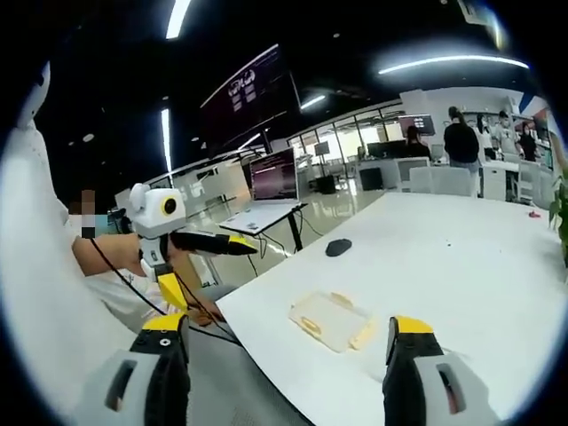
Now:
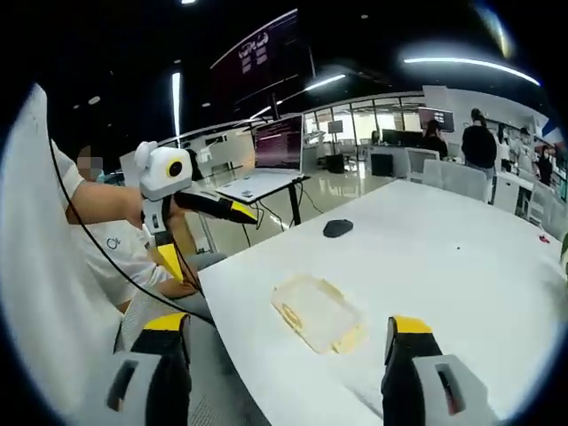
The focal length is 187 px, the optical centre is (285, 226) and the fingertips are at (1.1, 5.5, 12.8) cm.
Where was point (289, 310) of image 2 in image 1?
[308, 320]
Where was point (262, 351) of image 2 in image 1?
[288, 359]
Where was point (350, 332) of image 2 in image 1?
[363, 331]
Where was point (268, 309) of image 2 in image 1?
[287, 323]
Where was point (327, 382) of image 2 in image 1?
[349, 374]
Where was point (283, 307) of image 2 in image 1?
[302, 319]
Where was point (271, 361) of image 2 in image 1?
[298, 366]
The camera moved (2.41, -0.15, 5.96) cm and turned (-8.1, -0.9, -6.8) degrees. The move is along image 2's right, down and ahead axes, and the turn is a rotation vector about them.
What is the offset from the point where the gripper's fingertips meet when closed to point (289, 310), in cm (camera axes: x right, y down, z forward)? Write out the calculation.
Same point in image 1: (308, 320)
Lens distortion: too large to triangulate
Depth ≈ 30.3 cm
Right of the camera ≈ 0.8 cm
Down from the camera ≈ 14.5 cm
Offset = (right, down, depth) - fingertips = (0.8, 14.5, 30.3) - (1.1, 5.5, 12.8) = (-0.3, 9.0, 17.5) cm
Would closing now pinch that exact spot? no
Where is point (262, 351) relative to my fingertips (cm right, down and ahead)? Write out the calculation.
Same point in image 1: (288, 359)
Lens distortion: too large to triangulate
Depth ≈ 26.2 cm
Right of the camera ≈ -3.8 cm
Down from the camera ≈ 21.0 cm
Offset = (right, down, depth) - fingertips = (-3.8, 21.0, 26.2) - (1.1, 5.5, 12.8) = (-4.9, 15.5, 13.4) cm
Would closing now pinch that exact spot? no
